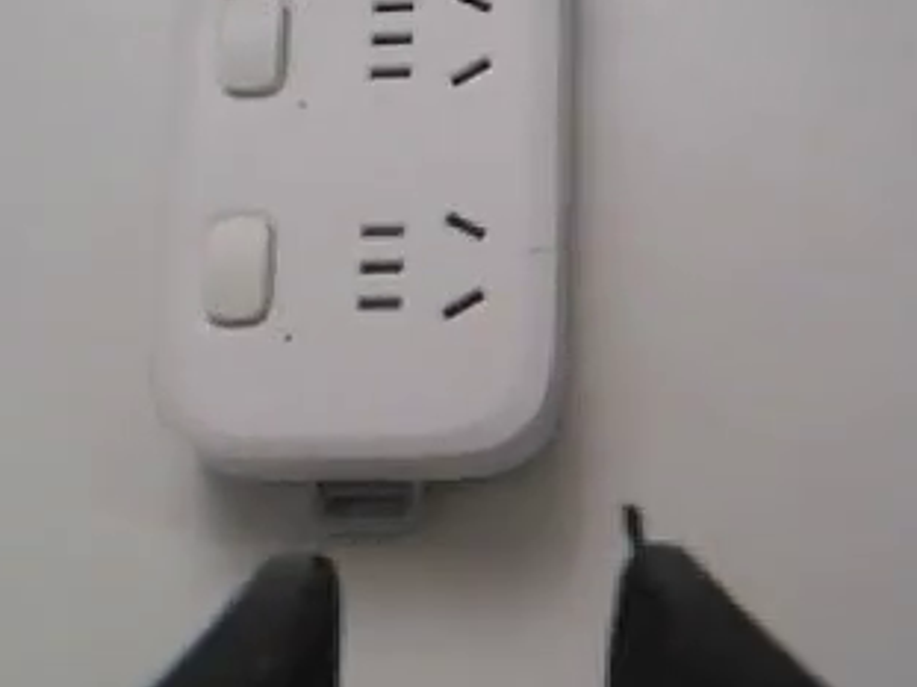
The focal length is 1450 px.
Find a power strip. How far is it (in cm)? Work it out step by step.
Location: (367, 275)
Edges: (180, 73), (566, 89)
Size in pixels = √((566 - 180)² + (89 - 73)²) = 386 px
Physical size ≈ 7.0 cm
Depth = focal length × physical size / size in pixels = 1450 × 7.0 / 386 = 26.3 cm
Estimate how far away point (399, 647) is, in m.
0.260
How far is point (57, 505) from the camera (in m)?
0.276
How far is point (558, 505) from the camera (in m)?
0.263
